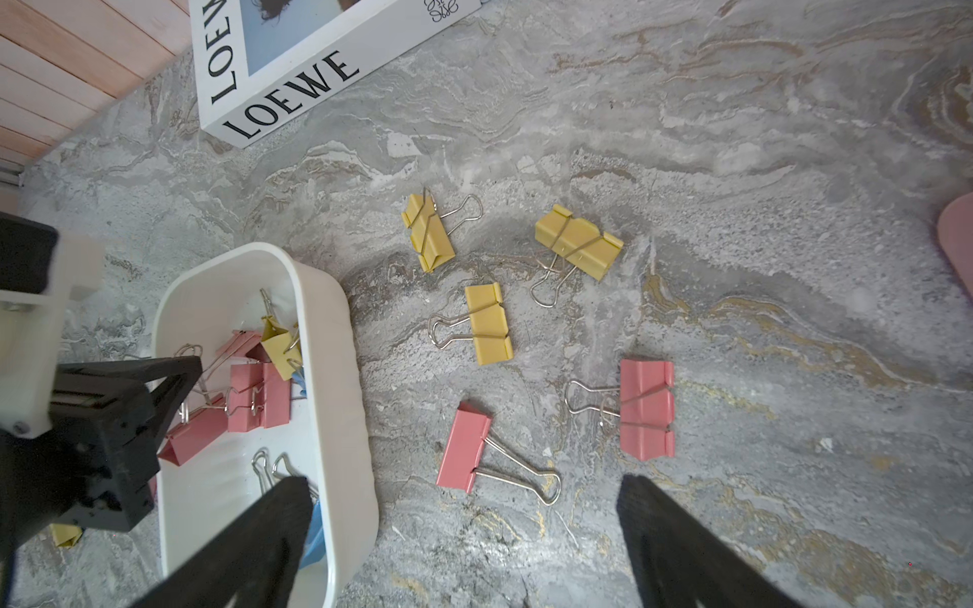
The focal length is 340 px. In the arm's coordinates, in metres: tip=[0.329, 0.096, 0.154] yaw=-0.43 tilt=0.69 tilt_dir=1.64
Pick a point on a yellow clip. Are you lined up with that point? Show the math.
Yellow clip: at (569, 235)
Going straight down, the gripper lands at: (547, 408)
Gap right in the image: about 0.019 m
Gap up in the image: about 0.103 m
Image right, in the arm's axes = (cos(yaw), sin(yaw)) = (cos(-0.43), sin(-0.43)) = (0.909, -0.417)
Image up, in the arm's axes = (-sin(yaw), cos(yaw)) = (0.417, 0.909)
Move = gap right * image right + gap up * image up = 0.019 * (0.909, -0.417) + 0.103 * (0.417, 0.909) = (0.060, 0.086) m
Goal = tip + move = (0.329, 0.096) + (0.060, 0.086) = (0.389, 0.182) m
Distance to move = sqrt(0.060^2 + 0.086^2) = 0.105 m
Lined up (within 0.02 m)? 0.105 >= 0.02, so no
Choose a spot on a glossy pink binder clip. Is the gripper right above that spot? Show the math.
Glossy pink binder clip: at (461, 467)
Going straight down, the gripper lands at: (547, 408)
Gap right in the image: about -0.058 m
Gap up in the image: about -0.040 m
Image right, in the arm's axes = (cos(yaw), sin(yaw)) = (cos(-0.43), sin(-0.43)) = (0.909, -0.417)
Image up, in the arm's axes = (-sin(yaw), cos(yaw)) = (0.417, 0.909)
Move = gap right * image right + gap up * image up = -0.058 * (0.909, -0.417) + (-0.040) * (0.417, 0.909) = (-0.069, -0.012) m
Goal = tip + move = (0.329, 0.096) + (-0.069, -0.012) = (0.260, 0.084) m
Distance to move = sqrt((-0.069)^2 + (-0.012)^2) = 0.070 m
Lined up (within 0.02 m)? 0.070 >= 0.02, so no
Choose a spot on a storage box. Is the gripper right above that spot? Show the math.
Storage box: at (278, 53)
Going straight down, the gripper lands at: (547, 408)
Gap right in the image: about -0.212 m
Gap up in the image: about 0.268 m
Image right, in the arm's axes = (cos(yaw), sin(yaw)) = (cos(-0.43), sin(-0.43)) = (0.909, -0.417)
Image up, in the arm's axes = (-sin(yaw), cos(yaw)) = (0.417, 0.909)
Move = gap right * image right + gap up * image up = -0.212 * (0.909, -0.417) + 0.268 * (0.417, 0.909) = (-0.081, 0.332) m
Goal = tip + move = (0.329, 0.096) + (-0.081, 0.332) = (0.248, 0.428) m
Distance to move = sqrt((-0.081)^2 + 0.332^2) = 0.342 m
Lined up (within 0.02 m)? 0.342 >= 0.02, so no
